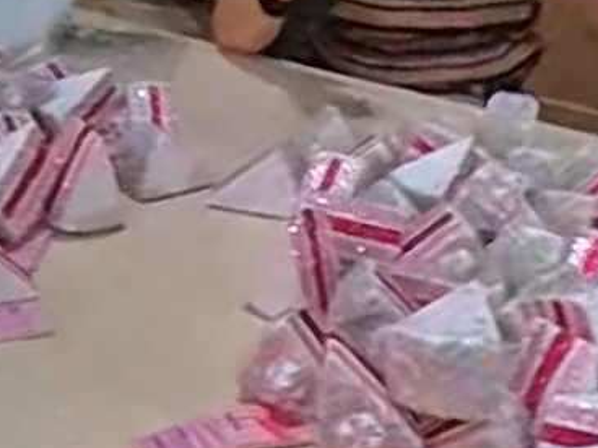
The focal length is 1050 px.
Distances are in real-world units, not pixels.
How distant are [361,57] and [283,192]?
22.09 inches

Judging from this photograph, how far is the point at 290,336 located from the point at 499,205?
281 mm

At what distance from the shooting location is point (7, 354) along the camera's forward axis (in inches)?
29.44

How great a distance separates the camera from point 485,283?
0.797 meters

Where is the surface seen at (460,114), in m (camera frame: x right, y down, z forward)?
(0.192, -0.130, 1.269)

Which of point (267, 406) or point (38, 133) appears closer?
point (267, 406)

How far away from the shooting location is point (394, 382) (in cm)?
64.0

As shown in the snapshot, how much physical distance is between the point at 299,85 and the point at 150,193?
43.4cm

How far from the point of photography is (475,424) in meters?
0.625

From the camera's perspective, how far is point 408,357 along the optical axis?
0.629 meters

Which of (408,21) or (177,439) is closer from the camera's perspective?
(177,439)

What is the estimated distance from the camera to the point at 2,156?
895mm

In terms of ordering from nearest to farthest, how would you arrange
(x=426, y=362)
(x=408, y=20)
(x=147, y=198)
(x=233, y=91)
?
(x=426, y=362), (x=147, y=198), (x=233, y=91), (x=408, y=20)

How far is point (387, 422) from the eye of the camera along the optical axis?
0.627 meters

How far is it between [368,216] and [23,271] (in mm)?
291

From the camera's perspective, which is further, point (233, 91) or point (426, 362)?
point (233, 91)

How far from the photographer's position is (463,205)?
93.0cm

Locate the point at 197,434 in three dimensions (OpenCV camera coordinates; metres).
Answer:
(-0.066, 0.136, 0.670)

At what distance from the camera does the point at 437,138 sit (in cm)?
104.8

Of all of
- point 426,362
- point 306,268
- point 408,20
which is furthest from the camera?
point 408,20

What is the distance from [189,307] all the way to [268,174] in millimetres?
201

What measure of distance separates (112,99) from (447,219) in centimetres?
39.3

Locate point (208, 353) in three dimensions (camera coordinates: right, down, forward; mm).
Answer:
(-67, 95, 769)
